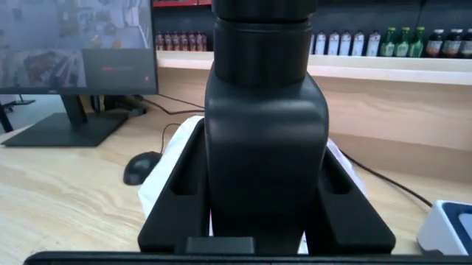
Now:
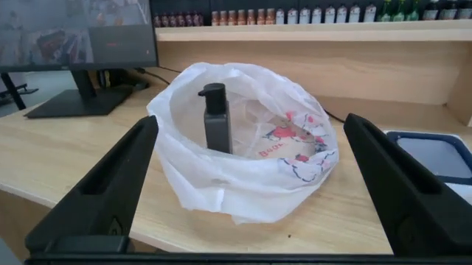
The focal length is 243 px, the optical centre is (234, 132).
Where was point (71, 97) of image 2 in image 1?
[58, 123]
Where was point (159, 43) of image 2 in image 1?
[160, 69]
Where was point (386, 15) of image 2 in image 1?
[390, 43]
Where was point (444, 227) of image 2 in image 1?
on the gripper
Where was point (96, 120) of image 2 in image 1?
[83, 153]
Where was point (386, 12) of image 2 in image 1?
[390, 41]
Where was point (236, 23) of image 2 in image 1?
hidden
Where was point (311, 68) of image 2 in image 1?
[328, 103]
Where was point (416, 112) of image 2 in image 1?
[450, 160]
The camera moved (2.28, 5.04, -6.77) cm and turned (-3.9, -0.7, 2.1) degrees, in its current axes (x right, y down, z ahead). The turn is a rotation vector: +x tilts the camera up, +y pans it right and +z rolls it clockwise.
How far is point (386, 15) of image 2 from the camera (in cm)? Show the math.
Match in image 1: (390, 43)
Lens distortion: small
Corrected for the turn = (390, 43) rotated by (3.9, 0.7, -2.1) degrees = (395, 17)
Shift in x = 395 - 386 = 9 px, too small to triangulate
Estimated depth ≈ 161.0 cm
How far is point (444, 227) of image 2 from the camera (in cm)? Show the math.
Match in image 1: it moves with the camera, so can't triangulate
Estimated depth ≈ 6.3 cm
